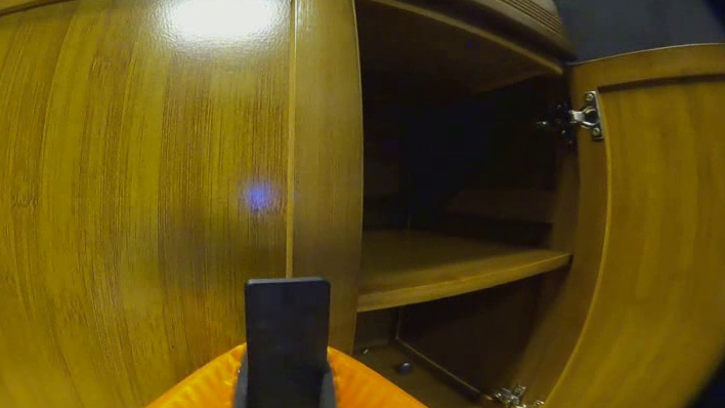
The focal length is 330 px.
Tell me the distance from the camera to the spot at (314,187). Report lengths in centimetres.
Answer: 14.1 centimeters
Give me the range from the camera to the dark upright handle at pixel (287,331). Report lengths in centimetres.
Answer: 10.1 centimeters
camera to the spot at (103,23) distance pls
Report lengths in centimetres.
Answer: 9.4 centimeters
